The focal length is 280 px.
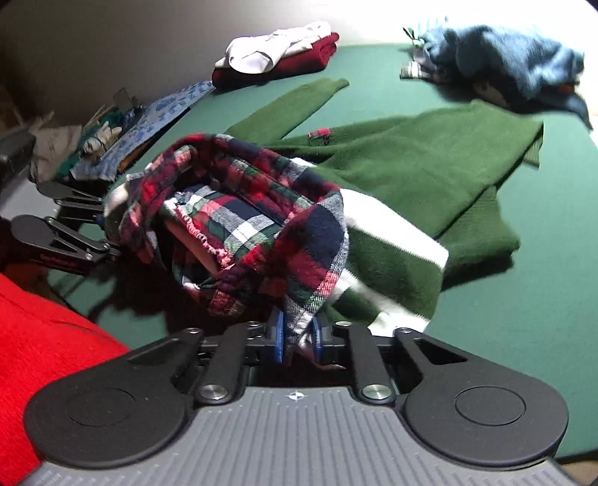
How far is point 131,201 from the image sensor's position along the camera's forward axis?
200 millimetres

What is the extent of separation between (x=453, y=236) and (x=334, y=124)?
23.0cm

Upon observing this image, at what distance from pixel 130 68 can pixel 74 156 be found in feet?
1.354

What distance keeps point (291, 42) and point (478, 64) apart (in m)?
0.371

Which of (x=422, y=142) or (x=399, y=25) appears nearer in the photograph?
(x=422, y=142)

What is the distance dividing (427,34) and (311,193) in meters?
0.489

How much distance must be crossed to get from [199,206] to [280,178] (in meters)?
0.058

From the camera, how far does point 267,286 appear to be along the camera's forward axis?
15.0 cm

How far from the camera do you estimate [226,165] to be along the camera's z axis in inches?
7.58

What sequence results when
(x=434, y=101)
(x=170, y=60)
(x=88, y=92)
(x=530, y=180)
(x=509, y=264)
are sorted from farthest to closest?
(x=88, y=92), (x=170, y=60), (x=434, y=101), (x=530, y=180), (x=509, y=264)

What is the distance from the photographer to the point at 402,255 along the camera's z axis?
152mm

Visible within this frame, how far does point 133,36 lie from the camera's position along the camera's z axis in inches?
26.97

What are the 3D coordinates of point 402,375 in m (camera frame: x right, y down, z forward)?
(0.031, 0.040, 0.073)

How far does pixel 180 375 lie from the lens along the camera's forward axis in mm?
65

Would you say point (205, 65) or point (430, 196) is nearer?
point (430, 196)

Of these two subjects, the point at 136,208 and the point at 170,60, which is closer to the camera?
the point at 136,208

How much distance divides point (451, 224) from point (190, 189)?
7.61 inches

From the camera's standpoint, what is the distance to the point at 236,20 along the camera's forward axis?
0.615 metres

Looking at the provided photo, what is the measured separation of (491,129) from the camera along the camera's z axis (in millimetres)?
237

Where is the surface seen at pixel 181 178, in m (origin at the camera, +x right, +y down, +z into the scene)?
(-0.089, -0.050, 0.198)

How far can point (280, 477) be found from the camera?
0.112ft

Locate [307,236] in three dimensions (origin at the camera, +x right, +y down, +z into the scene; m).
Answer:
(0.005, -0.004, 0.133)

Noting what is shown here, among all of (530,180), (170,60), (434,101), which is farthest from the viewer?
(170,60)
